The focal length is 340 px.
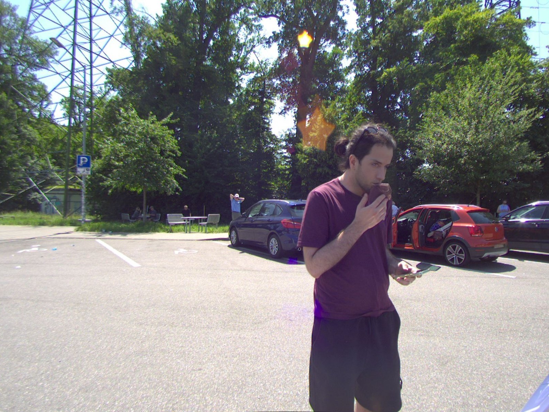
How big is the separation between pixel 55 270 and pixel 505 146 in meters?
17.3

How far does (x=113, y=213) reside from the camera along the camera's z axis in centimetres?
3113

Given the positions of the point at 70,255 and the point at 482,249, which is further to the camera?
the point at 70,255

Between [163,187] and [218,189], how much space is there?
8343 millimetres

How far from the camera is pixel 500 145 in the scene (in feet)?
51.6

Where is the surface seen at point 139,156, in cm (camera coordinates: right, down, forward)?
(-762, -273, 1956)

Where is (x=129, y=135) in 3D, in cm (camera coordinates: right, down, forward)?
(-804, -379, 1924)

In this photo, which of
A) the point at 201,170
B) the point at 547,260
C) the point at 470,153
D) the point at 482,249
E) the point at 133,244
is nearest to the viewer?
the point at 482,249

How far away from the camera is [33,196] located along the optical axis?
46390 millimetres

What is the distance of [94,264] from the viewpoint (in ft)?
26.9

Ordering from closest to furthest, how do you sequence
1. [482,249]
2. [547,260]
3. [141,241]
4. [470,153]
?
[482,249]
[547,260]
[141,241]
[470,153]

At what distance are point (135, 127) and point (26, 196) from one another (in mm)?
38414

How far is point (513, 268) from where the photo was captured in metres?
7.62

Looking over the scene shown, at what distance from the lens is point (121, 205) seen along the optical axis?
30834 mm

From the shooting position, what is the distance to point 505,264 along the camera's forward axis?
26.7 feet

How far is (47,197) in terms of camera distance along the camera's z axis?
3925cm

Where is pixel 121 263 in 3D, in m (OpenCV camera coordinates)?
(-3.64, 1.32, 8.34)

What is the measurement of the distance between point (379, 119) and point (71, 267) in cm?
825

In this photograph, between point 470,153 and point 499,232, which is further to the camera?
point 470,153

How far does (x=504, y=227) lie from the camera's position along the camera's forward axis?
26.8ft

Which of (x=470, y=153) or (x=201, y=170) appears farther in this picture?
(x=201, y=170)

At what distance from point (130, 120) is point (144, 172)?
2.70 meters

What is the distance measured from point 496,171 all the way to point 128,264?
53.0ft
